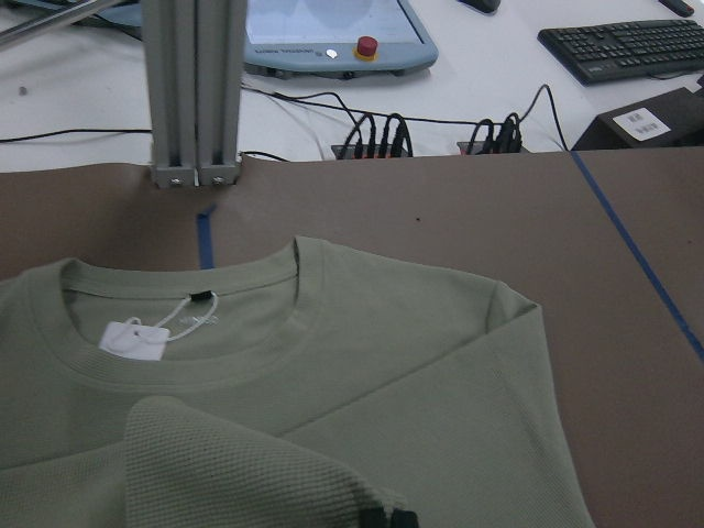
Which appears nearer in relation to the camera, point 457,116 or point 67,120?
point 67,120

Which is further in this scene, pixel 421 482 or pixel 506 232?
pixel 506 232

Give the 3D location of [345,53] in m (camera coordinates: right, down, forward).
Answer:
(-0.009, -0.298, 0.714)

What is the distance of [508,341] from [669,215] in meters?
0.278

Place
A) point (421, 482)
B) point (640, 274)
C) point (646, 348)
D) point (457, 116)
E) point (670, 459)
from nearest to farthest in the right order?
point (421, 482), point (670, 459), point (646, 348), point (640, 274), point (457, 116)

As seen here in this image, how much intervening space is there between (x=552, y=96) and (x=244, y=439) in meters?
0.801

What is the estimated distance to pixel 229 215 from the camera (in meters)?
0.417

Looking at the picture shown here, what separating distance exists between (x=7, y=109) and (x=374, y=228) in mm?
447

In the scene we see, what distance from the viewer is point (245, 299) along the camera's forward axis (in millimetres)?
375

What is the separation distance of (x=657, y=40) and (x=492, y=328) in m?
0.889

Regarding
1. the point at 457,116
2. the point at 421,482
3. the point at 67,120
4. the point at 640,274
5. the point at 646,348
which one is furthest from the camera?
the point at 457,116

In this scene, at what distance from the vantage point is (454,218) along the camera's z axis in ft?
1.538

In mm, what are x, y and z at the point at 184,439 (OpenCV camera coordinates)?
(-60, 62, 183)

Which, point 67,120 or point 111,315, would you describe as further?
point 67,120

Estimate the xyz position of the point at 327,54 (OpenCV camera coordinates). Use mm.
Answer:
(-35, -292, 703)

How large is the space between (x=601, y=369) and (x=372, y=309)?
0.190 meters

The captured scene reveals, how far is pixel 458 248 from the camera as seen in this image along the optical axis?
449 mm

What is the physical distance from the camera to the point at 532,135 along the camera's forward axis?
742 millimetres

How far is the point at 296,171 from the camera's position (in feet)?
1.514

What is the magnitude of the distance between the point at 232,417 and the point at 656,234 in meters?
0.446

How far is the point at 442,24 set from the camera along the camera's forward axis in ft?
2.868

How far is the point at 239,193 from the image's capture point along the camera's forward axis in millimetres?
432

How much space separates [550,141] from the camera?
0.744 meters
